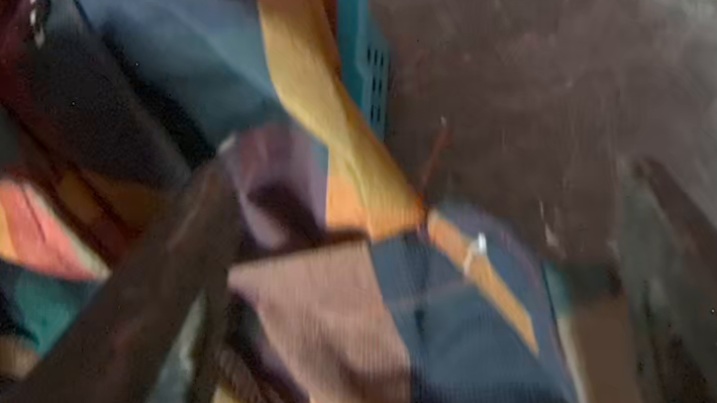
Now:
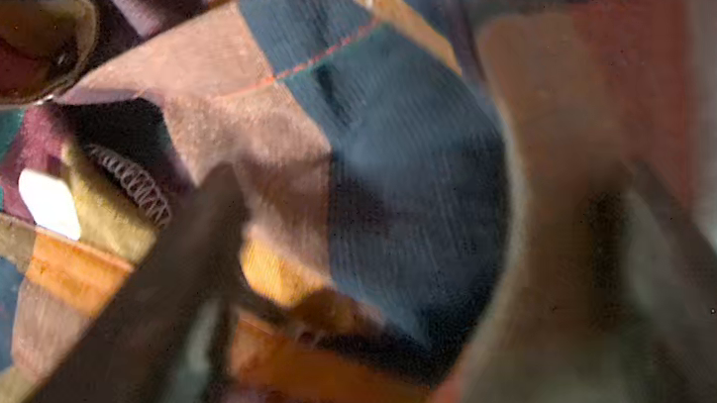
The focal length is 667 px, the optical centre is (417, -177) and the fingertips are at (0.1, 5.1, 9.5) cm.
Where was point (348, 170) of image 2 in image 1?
[424, 389]
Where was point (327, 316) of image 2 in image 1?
out of view
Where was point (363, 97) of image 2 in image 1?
[444, 334]
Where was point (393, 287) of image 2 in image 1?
out of view
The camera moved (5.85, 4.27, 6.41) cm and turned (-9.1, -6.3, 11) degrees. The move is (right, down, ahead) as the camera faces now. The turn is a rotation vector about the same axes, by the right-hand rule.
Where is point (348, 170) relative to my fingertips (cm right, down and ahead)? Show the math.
Same point in image 1: (424, 389)
Lens distortion: small
Corrected for the turn = (424, 389) rotated by (9.1, 6.3, -11) degrees = (581, 217)
Disparity in x = 581 - 348 = 233 px
Pixels from centre = 581 - 417 = 164 px
Depth = (focal length * move right - pixels from centre * move ahead) / disparity = (667 * 5.85 - 164 * 6.41) / 233 = (3901.95 - 1051.24) / 233 = 2850.71 / 233 = 12.2 cm
Right of the camera: about -1.3 cm
Down from the camera: about 5.9 cm
Offset = (right, down, depth) - fingertips = (-1.3, 5.9, 12.2) - (0.1, 5.1, 9.5) = (-1.4, 0.8, 2.7) cm
Between the fingers? no
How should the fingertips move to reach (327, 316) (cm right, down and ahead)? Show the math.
Same point in image 1: out of view, so can't triangulate
Depth: about 11.8 cm
Right of the camera: about -1.6 cm
Down from the camera: about 8.1 cm
Offset = (right, down, depth) - fingertips = (-1.6, 8.1, 11.8) - (0.1, 5.1, 9.5) = (-1.7, 3.0, 2.3) cm
Between the fingers? no
